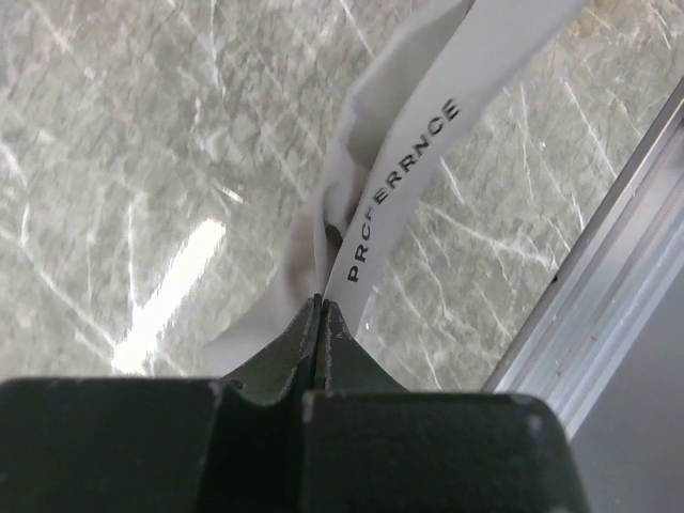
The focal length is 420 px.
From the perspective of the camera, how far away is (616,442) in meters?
0.37

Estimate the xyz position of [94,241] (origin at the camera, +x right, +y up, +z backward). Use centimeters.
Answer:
(-17.6, 1.3, -29.7)

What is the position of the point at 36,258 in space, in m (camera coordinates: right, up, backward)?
(-0.215, 0.001, -0.292)

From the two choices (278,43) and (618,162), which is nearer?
(278,43)

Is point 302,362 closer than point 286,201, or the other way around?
point 302,362

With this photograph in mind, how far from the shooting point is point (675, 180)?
362 millimetres

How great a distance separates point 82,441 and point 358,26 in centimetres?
34.1

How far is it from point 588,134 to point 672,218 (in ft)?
0.36

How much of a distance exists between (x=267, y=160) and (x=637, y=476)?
42.6 cm

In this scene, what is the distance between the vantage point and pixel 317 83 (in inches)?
12.28

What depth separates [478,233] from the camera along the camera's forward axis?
1.115 feet

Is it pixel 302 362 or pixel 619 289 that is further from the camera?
pixel 619 289

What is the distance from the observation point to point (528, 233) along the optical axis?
1.137 feet

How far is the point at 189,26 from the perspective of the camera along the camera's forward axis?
0.30m

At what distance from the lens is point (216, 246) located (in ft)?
1.02

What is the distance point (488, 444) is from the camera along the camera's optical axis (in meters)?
0.03
